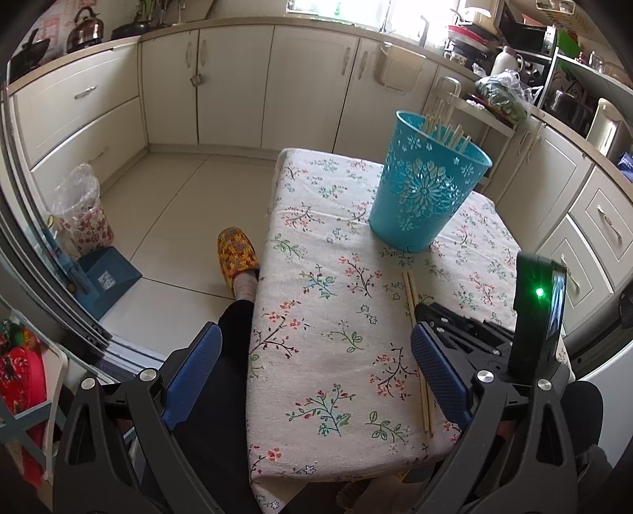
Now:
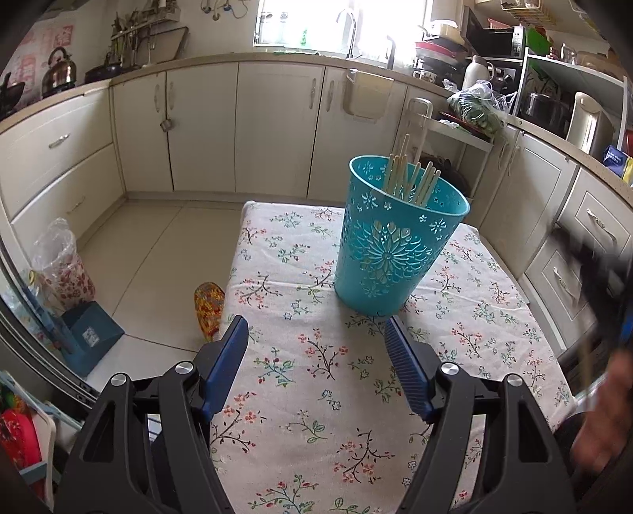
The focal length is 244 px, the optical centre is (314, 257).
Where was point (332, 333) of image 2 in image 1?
[368, 259]
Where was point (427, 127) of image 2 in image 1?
[454, 105]
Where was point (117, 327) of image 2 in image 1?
[135, 271]
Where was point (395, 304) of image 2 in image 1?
[424, 240]
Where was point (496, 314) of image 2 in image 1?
[507, 274]
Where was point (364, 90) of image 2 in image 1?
[396, 63]
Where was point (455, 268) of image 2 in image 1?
[473, 228]
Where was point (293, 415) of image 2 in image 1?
[334, 324]
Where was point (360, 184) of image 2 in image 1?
[406, 128]
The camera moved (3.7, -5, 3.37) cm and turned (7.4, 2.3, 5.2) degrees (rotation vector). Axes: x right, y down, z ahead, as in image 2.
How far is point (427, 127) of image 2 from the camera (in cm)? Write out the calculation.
Match in image 1: (454, 105)
Lens distortion: too large to triangulate
Depth ≈ 73.3 cm
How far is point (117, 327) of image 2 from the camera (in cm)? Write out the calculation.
Match in image 1: (135, 271)
Lens distortion: too large to triangulate
Depth ≈ 59.6 cm
